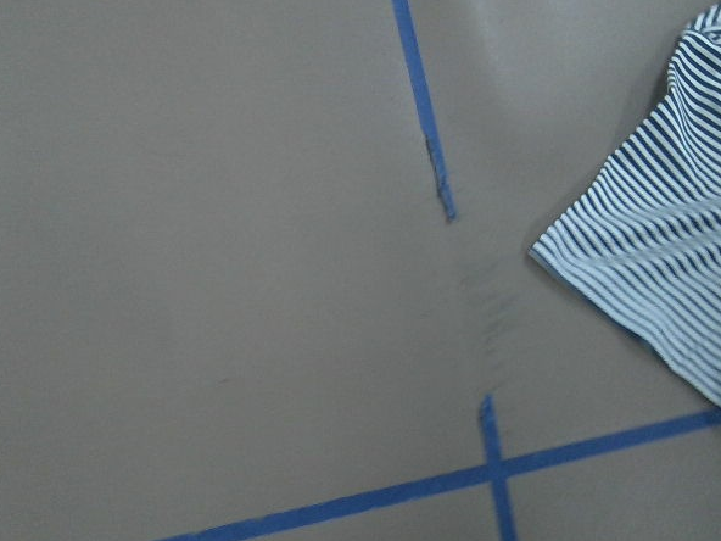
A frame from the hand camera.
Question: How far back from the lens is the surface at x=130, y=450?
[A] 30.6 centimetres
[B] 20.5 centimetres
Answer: A

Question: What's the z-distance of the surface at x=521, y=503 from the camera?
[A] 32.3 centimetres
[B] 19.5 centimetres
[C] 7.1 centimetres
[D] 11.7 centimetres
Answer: A

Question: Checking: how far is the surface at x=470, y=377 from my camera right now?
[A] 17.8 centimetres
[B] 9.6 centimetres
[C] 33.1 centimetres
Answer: C

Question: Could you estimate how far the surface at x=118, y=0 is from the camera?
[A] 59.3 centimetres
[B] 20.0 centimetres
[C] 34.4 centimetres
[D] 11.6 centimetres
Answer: C

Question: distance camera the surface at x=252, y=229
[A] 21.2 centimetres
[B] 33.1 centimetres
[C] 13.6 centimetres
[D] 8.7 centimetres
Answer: B

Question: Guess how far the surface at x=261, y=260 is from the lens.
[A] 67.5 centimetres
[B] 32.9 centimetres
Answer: B

